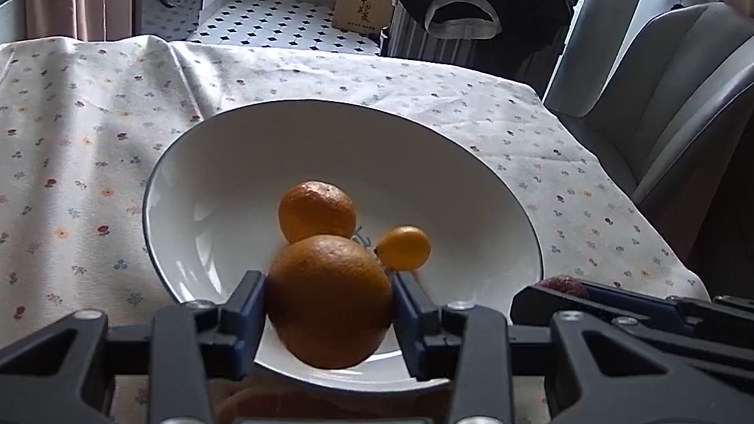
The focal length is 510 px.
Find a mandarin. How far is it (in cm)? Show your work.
Location: (316, 212)
Endpoints: (277, 214), (355, 207)
Size in the image = √((355 − 277)² + (214 − 207)²) = 78 px
True size ≈ 3.9 cm
Depth = focal length × true size / size in the image = 510 × 3.9 / 78 = 25.5 cm
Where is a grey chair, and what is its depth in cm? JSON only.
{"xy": [693, 89], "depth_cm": 86.5}
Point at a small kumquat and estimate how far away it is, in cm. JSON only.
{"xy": [404, 247], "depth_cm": 25.9}
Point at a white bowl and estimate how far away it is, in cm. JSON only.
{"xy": [214, 171], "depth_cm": 27.7}
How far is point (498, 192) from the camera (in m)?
0.290
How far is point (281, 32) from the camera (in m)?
2.284
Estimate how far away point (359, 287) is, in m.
0.133
